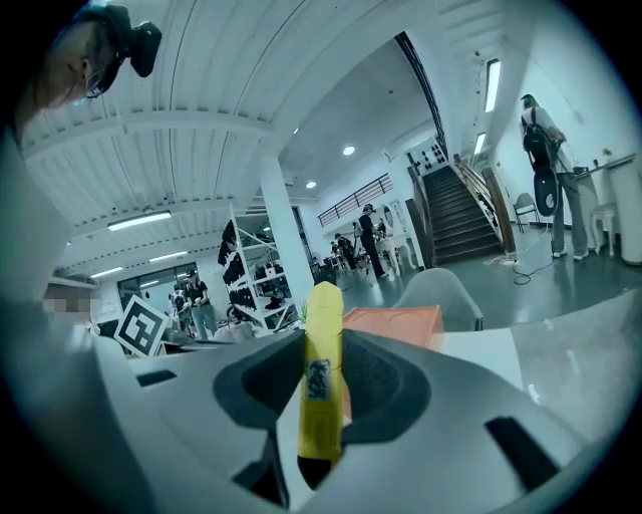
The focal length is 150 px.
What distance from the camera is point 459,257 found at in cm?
212.0

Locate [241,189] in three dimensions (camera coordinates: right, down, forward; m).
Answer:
(-1.633, -1.333, 2.612)

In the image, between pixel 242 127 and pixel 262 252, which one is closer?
pixel 242 127

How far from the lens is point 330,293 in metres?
0.117

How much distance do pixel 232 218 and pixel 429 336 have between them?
78.51 inches

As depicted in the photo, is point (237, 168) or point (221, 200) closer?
point (237, 168)

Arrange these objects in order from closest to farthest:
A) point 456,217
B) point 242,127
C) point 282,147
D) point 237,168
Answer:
point 242,127
point 282,147
point 237,168
point 456,217

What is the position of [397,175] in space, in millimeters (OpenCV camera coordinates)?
(1439, -1608, 2593)

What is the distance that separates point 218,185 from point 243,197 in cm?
54.5

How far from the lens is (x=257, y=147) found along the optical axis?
6.024 feet

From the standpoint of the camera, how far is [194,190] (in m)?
2.098

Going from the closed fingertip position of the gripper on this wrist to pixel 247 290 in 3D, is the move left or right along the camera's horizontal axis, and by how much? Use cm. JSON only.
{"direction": "left", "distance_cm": 94.9}

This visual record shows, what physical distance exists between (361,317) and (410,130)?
26.658ft

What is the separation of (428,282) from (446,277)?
0.102 m

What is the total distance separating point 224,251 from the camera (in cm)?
232.5

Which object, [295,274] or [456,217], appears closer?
[295,274]

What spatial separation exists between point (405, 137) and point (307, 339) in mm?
8326

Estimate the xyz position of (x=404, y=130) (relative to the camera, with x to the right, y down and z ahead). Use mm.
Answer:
(3411, -5398, 4851)

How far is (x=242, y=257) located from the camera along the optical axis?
5.287 ft

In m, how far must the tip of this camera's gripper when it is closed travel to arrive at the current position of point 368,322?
0.295

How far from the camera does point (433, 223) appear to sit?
3.060 m

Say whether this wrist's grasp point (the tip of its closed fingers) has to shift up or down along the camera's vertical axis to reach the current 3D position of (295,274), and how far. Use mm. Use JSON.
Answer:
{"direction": "down", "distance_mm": 160}

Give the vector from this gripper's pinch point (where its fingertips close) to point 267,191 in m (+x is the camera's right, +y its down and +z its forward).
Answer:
(-0.757, -0.934, 1.757)

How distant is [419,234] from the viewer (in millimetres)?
2349

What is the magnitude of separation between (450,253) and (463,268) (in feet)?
1.850

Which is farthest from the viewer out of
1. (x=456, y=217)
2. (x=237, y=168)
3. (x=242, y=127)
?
(x=456, y=217)

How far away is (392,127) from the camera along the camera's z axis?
4.781m
